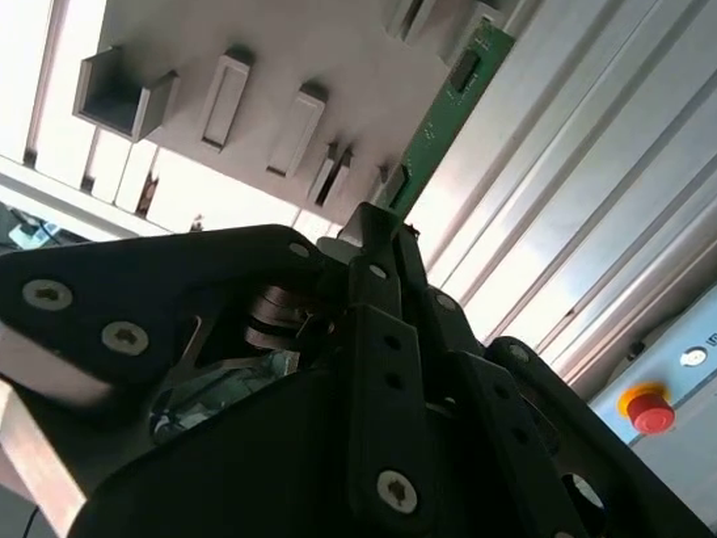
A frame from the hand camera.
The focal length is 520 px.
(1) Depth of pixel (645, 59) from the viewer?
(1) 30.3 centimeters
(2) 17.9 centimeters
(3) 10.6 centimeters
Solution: (1) 30.3 centimeters
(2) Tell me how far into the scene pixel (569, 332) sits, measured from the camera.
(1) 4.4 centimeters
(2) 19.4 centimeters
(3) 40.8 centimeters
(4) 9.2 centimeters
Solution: (3) 40.8 centimeters
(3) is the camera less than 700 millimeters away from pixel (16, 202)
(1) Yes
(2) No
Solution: (1) Yes
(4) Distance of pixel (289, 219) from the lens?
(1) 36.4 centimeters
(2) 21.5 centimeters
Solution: (1) 36.4 centimeters
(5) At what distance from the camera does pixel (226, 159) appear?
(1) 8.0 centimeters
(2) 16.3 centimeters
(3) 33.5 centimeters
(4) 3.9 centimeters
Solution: (3) 33.5 centimeters
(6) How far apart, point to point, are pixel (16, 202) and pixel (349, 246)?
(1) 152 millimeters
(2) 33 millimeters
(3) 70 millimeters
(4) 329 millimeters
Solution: (4) 329 millimeters
